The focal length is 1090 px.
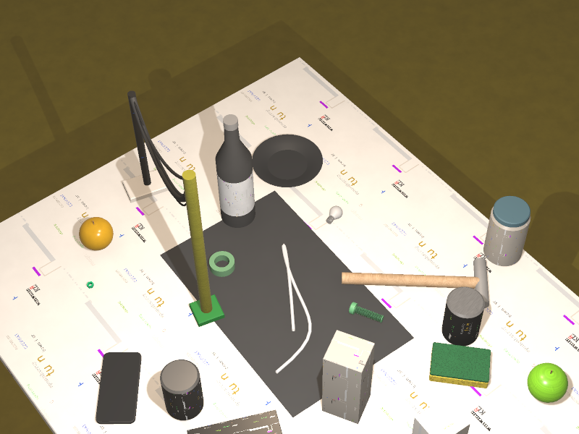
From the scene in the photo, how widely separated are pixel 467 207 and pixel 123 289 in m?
0.773

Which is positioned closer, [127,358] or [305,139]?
[127,358]

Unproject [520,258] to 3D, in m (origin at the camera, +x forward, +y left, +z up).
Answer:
(2.306, -0.489, -0.088)

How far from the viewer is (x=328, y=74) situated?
401.4 cm

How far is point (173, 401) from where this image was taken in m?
2.027

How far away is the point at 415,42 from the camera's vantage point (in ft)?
13.500

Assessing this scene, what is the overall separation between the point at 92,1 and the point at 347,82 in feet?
3.606

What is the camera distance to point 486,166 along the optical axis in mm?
3719

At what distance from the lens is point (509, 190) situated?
3651 mm

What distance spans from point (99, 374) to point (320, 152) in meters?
0.723

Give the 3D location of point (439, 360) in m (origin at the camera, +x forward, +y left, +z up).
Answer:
(2.128, -0.294, -0.281)

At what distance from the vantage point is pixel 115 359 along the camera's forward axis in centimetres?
216.4

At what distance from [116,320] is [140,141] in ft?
1.268

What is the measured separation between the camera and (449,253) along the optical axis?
2327 millimetres

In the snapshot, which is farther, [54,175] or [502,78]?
[502,78]

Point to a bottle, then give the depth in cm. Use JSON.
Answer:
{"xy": [234, 177], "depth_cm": 224.7}

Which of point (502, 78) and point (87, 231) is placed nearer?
point (87, 231)

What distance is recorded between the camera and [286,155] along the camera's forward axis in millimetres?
2503
